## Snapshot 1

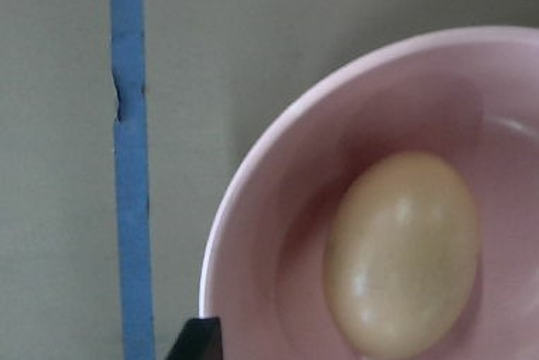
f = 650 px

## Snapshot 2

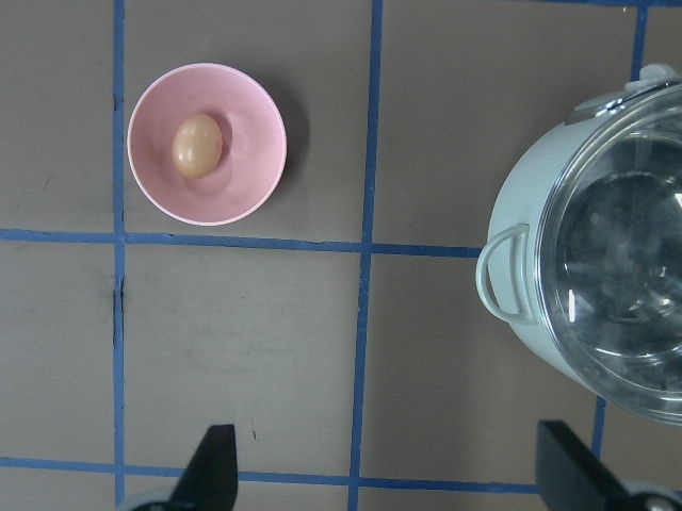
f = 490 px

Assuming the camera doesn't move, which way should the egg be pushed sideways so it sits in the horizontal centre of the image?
Right.
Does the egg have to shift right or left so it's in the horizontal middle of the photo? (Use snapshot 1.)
Left.
